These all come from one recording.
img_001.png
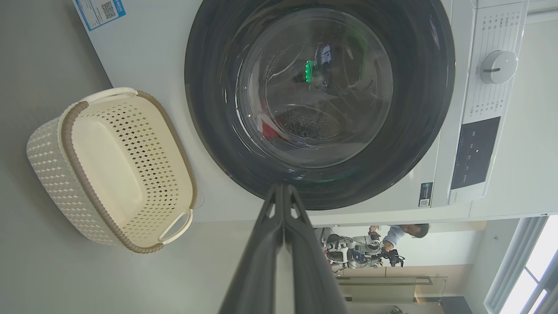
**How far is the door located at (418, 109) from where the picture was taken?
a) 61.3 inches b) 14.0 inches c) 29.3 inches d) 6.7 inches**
b

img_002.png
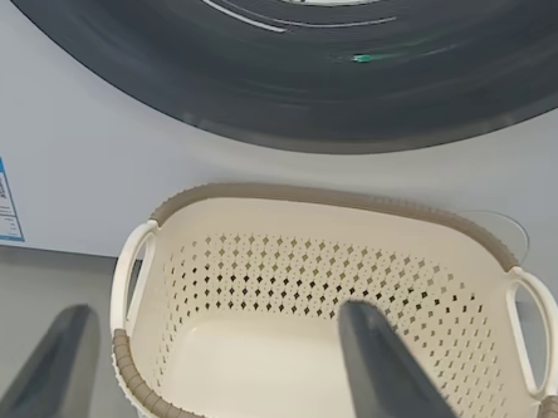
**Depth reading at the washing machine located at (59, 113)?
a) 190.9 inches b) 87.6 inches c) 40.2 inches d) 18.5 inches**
d

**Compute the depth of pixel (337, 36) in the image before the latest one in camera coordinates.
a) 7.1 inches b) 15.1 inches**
b

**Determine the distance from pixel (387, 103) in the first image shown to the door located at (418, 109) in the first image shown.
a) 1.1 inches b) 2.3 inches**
b

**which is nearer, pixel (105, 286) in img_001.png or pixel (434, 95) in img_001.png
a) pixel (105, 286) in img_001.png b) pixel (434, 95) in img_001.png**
b

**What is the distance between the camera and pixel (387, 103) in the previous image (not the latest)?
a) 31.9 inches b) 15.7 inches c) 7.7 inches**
b

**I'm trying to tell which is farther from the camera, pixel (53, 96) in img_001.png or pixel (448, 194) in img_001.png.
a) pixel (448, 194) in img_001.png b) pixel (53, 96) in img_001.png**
a

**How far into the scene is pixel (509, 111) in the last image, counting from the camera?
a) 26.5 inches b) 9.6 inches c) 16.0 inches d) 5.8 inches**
c

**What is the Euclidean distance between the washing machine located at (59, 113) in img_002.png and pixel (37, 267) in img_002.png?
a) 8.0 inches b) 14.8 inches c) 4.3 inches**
a

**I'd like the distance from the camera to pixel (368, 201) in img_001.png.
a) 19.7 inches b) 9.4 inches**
a

